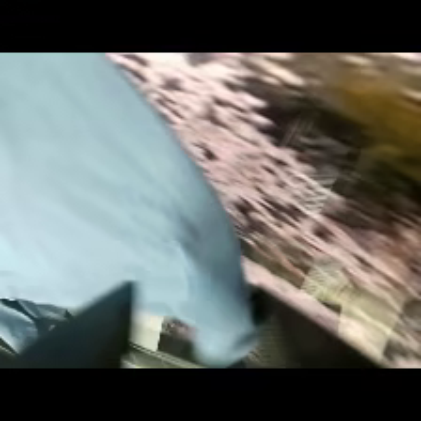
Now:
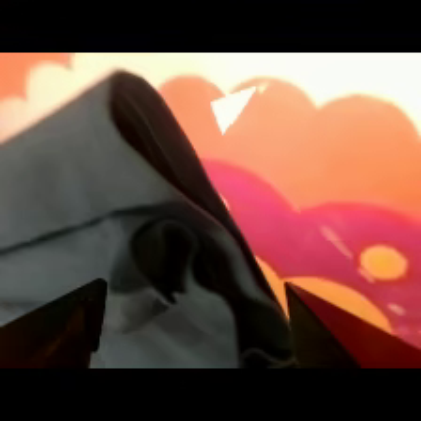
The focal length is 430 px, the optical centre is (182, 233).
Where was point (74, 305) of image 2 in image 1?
on the gripper
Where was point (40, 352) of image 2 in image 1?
on the gripper
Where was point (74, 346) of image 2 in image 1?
on the gripper
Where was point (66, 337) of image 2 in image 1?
on the gripper
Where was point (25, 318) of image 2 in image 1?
on the gripper
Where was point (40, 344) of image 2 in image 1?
on the gripper
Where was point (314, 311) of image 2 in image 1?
on the gripper
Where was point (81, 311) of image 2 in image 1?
on the gripper
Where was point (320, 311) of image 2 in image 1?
on the gripper
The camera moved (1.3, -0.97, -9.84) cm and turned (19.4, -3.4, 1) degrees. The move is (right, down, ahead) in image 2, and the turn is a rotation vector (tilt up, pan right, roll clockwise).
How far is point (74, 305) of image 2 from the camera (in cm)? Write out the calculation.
In image 1: it moves with the camera, so can't triangulate
Depth ≈ 13.6 cm
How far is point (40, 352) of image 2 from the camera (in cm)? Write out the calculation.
In image 1: it moves with the camera, so can't triangulate
Depth ≈ 11.1 cm
